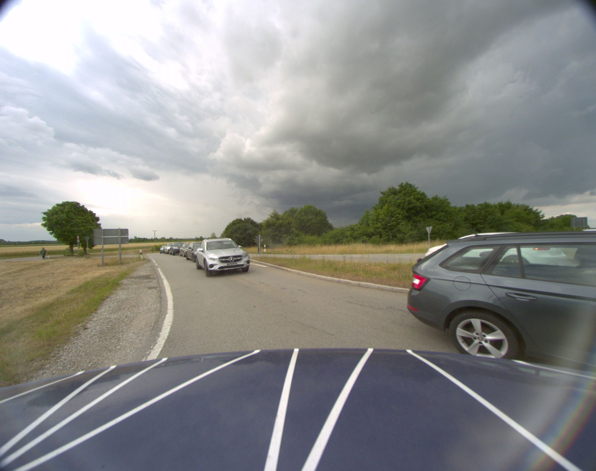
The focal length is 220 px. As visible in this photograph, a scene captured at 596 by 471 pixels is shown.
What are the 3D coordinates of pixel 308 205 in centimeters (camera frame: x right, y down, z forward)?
(200, -565, 4095)

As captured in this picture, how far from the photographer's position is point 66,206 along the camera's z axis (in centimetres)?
3268

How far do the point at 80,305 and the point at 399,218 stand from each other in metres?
33.1

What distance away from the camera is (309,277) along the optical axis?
8146mm

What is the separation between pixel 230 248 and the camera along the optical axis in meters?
11.7

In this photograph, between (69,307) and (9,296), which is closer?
(69,307)

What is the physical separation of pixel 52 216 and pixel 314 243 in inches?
1469

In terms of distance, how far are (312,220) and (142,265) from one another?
1078 inches

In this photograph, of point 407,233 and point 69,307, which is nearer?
point 69,307

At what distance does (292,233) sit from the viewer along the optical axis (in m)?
35.2

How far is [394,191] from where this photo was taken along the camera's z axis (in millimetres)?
35283

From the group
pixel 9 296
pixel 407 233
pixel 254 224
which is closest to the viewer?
pixel 9 296

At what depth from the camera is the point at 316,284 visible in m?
7.42

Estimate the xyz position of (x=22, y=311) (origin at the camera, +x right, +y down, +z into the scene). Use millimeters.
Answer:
(-7657, 2115, 6006)

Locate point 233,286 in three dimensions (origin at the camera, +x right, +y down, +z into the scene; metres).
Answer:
(-2.33, 1.84, 7.91)

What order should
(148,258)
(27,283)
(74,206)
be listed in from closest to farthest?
1. (27,283)
2. (148,258)
3. (74,206)

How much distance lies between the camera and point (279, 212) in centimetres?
3595

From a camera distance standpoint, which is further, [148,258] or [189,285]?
[148,258]

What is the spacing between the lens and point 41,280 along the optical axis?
11493 millimetres

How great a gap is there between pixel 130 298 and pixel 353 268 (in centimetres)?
824

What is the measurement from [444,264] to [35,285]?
52.4 feet

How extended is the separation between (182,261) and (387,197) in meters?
31.2

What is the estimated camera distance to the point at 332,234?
1330 inches
